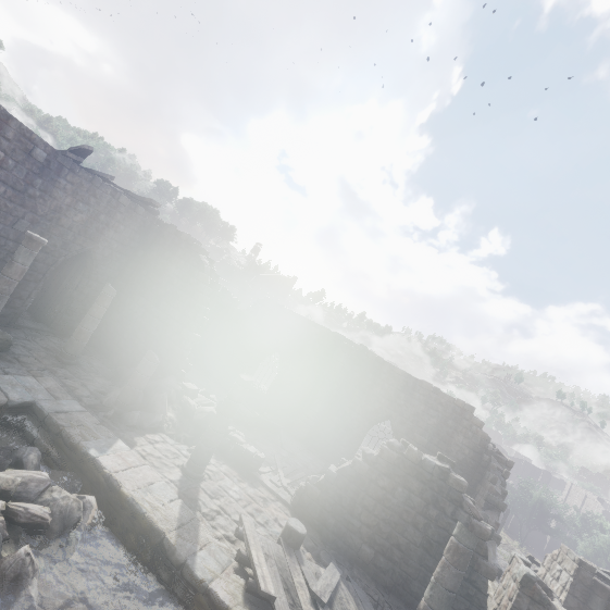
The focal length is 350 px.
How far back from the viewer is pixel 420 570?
11.0 m

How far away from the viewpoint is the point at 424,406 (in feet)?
68.6

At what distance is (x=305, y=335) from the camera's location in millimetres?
23830

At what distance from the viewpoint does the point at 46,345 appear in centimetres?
1349

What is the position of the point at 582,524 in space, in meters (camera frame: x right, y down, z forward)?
(37.32, 29.66, 50.33)

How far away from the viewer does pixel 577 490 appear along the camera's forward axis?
71.5 meters

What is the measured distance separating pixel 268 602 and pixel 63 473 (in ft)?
17.2

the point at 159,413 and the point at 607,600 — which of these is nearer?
the point at 159,413

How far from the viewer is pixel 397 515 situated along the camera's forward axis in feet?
37.7

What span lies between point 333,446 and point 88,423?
15.3m

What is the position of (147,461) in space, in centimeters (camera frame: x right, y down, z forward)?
(-453, 448, 995)

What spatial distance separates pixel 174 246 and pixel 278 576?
13.8 meters

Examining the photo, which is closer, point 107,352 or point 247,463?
point 247,463

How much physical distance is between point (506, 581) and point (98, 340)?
58.5ft

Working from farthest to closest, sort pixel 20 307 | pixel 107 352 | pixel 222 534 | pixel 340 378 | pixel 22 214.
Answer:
1. pixel 340 378
2. pixel 107 352
3. pixel 20 307
4. pixel 22 214
5. pixel 222 534

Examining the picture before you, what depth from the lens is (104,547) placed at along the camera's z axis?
22.6 feet

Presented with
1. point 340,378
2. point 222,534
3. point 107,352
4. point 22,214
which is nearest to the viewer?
point 222,534

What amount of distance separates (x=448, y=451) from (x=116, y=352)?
1816cm

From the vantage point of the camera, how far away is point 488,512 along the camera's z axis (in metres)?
16.2

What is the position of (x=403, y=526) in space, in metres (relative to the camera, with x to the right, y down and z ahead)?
(3.05, 6.93, 11.37)

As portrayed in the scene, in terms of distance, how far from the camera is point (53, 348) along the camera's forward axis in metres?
13.6

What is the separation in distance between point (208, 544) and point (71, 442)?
13.5 feet

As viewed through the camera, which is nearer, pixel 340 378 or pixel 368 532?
pixel 368 532
